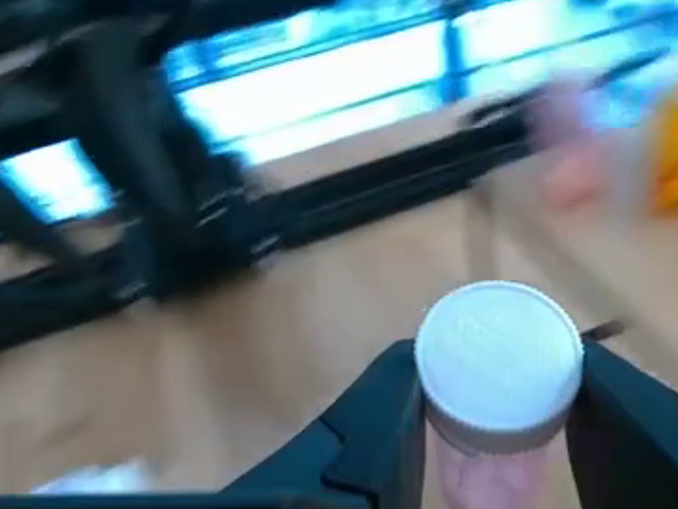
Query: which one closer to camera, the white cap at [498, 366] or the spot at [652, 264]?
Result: white cap at [498, 366]
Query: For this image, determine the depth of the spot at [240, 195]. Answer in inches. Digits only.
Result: 21.7
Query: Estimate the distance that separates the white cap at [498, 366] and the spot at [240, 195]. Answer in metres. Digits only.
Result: 0.479
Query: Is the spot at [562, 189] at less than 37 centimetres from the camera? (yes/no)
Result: Yes.
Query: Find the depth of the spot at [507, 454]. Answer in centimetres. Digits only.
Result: 9.1
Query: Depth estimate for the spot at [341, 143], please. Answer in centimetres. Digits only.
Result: 69.6
